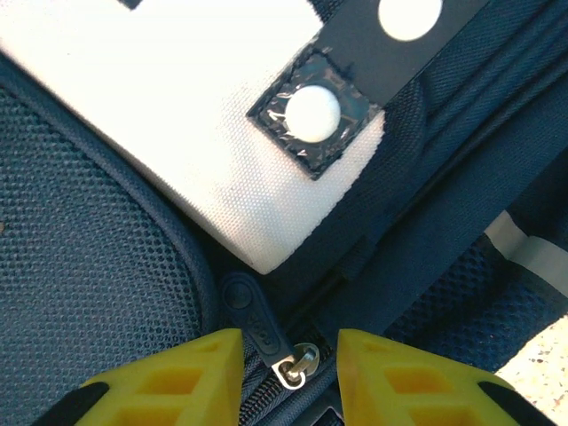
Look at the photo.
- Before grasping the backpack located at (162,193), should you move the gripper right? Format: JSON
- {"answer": false}
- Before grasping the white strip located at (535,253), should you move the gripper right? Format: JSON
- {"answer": true}
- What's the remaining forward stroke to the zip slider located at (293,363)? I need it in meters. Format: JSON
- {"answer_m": 0.006}
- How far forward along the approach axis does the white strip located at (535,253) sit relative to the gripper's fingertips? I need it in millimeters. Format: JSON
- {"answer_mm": 23}
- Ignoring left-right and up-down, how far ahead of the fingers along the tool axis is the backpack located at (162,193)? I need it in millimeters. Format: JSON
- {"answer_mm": 19}
